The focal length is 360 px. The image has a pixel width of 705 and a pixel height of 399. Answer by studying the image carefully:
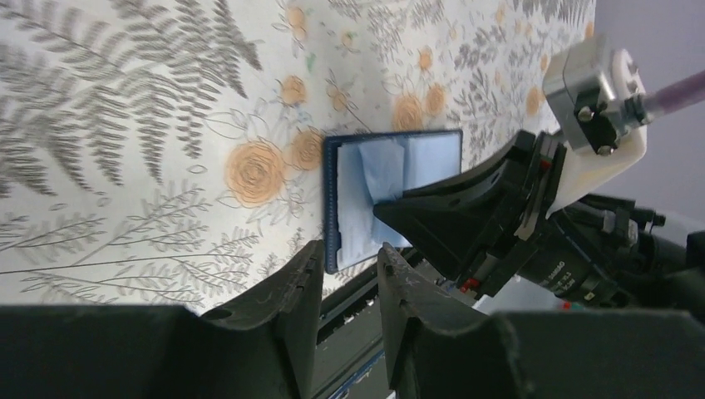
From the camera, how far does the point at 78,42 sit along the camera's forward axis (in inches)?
5.95

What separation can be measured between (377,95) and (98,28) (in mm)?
178

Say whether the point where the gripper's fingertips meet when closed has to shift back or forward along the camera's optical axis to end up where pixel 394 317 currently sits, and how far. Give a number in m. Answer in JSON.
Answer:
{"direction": "back", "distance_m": 0.065}

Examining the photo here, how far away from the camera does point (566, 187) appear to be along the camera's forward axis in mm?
173

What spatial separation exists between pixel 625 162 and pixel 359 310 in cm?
22.4

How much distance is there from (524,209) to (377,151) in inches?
4.67

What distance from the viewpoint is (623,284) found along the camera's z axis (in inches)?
7.46

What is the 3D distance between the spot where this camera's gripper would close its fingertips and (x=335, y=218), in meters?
0.114

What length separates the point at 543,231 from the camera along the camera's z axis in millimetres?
178

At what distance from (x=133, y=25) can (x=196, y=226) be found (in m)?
0.103

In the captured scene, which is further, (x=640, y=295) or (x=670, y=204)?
(x=670, y=204)

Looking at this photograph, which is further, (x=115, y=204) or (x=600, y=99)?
(x=115, y=204)

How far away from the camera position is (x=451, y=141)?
0.341m

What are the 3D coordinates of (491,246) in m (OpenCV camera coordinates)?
(0.081, 0.025, 0.211)

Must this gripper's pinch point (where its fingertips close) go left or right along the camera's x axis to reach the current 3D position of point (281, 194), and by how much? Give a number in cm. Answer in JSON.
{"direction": "left", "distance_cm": 4.6}

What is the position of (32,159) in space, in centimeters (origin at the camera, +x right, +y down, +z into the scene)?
(-13.5, -1.9, 14.8)

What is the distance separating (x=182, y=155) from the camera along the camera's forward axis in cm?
18.8

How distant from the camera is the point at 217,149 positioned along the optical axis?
200 millimetres

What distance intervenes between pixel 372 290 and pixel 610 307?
180 mm

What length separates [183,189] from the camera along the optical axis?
19.2cm

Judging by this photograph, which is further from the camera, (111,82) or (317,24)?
(317,24)

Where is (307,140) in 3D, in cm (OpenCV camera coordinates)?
(-3.2, -4.3, 24.1)

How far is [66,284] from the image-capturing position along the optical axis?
164 mm

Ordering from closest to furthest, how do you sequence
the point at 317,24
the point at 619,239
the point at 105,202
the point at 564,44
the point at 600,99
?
the point at 600,99 → the point at 105,202 → the point at 619,239 → the point at 317,24 → the point at 564,44

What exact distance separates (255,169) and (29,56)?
4.35 inches

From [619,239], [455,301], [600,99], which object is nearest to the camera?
[455,301]

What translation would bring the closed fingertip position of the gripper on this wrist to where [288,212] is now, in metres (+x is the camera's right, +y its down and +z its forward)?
(-0.042, -0.013, 0.092)
